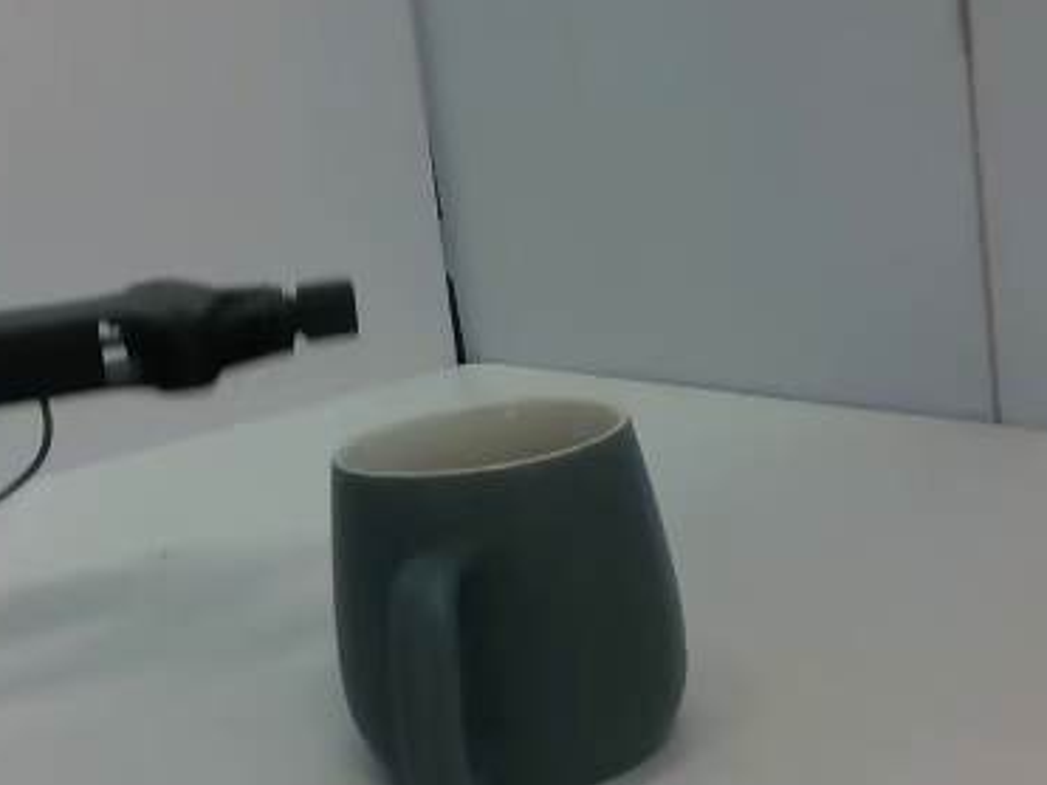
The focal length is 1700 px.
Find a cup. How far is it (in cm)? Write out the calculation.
Pixel: (503, 585)
Edges: (337, 627), (673, 579)
Apparent size = √((673 − 337)² + (627 − 579)²) = 339 px
Physical size ≈ 9.0 cm
Depth = focal length × physical size / apparent size = 1700 × 9.0 / 339 = 45.1 cm
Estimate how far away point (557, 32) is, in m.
0.899
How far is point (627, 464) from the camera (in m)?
0.448
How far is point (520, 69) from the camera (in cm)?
93.2
